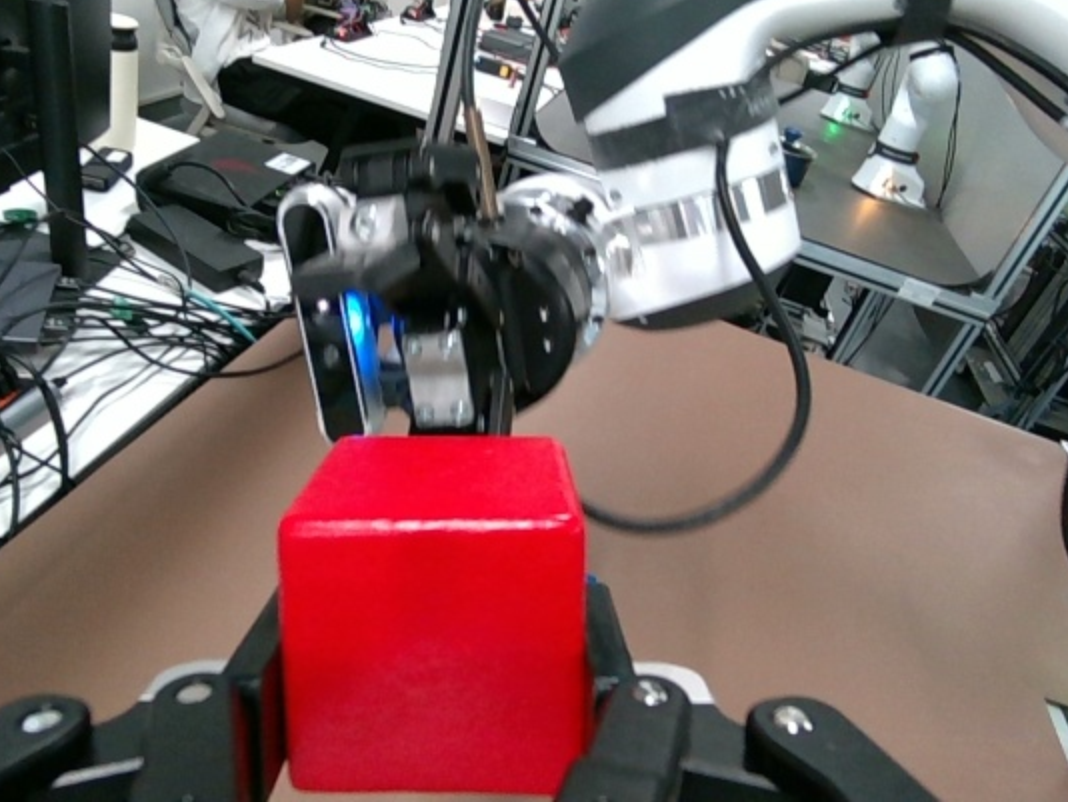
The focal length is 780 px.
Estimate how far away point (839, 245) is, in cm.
211.6
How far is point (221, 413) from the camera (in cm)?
84.1
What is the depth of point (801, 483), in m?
0.999
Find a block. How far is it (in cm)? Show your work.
Position in the image: (435, 623)
Edge pixels: (281, 616), (583, 616)
Size in pixels = 583 − 281 = 302 px
Physical size ≈ 4.8 cm
Distance from the camera = focal length × physical size ÷ size in pixels = 780 × 4.8 ÷ 302 = 12.4 cm
